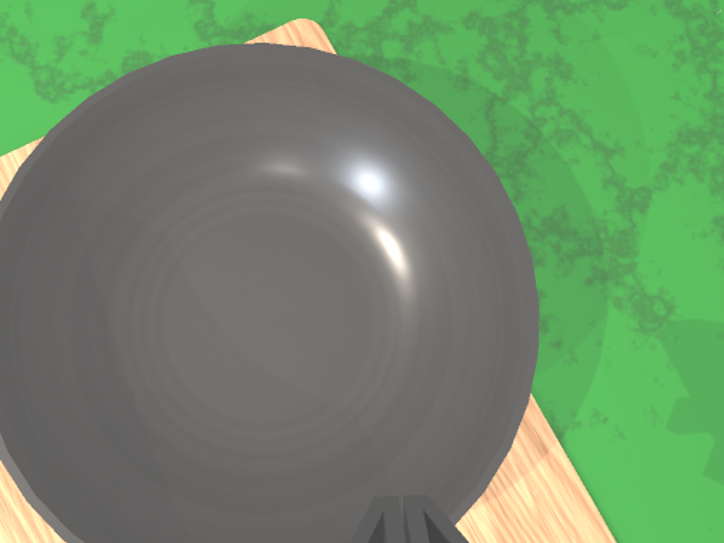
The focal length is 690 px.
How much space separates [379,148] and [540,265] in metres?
0.08

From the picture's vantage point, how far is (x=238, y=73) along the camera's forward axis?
23.7 cm

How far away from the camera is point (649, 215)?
0.945ft

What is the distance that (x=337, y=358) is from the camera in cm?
25.9

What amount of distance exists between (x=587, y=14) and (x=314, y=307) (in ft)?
0.57

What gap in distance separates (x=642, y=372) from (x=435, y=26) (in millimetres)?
164

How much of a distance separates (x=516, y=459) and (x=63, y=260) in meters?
0.18

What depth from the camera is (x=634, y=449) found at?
0.27 meters

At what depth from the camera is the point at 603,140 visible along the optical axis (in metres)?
0.29

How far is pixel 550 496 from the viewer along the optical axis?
0.866 feet

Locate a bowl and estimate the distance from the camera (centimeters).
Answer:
(250,319), 25.8 centimeters

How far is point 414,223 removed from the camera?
0.846 feet

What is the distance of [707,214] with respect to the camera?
291 millimetres

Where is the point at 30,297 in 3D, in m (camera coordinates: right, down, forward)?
(-0.110, 0.008, 0.225)

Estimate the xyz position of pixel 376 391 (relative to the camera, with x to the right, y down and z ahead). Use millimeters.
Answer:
(5, 44, 257)
